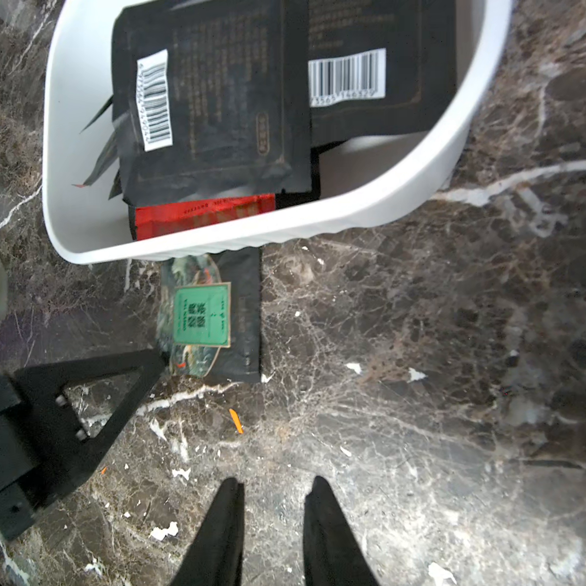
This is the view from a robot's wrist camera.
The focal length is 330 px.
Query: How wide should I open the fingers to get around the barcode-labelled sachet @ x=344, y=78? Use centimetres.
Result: about 1.5 cm
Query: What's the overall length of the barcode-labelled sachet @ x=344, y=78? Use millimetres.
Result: about 27 mm
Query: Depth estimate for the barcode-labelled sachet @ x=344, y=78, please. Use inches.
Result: about 4.7 in
